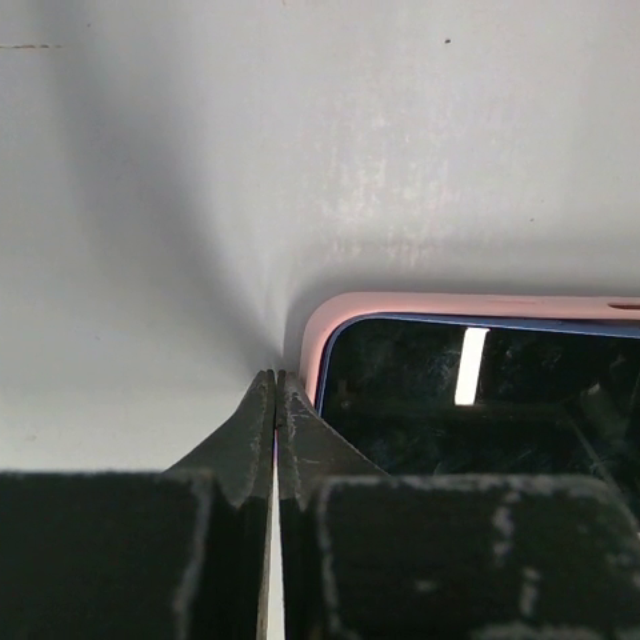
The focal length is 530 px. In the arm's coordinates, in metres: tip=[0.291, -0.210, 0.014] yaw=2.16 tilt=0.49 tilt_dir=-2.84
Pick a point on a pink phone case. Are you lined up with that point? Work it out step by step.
Pink phone case: pixel (346, 307)
Where the gripper would land: (271, 377)
Gap right in the picture ≈ 0.019 m
Gap up in the picture ≈ 0.025 m
Picture right, in the arm's axes = (cos(yaw), sin(yaw)) = (cos(2.16), sin(2.16)) = (-0.556, 0.831)
Picture up, in the arm's axes = (-sin(yaw), cos(yaw)) = (-0.831, -0.556)
Move = gap right × picture right + gap up × picture up = 0.019 × (-0.556, 0.831) + 0.025 × (-0.831, -0.556) = (-0.031, 0.002) m
Goal = tip + move = (0.291, -0.210) + (-0.031, 0.002) = (0.260, -0.208) m
Length of the move = √((-0.031)² + 0.002²) = 0.031 m
Lined up (within 0.02 m)? 0.031 ≥ 0.02, so no
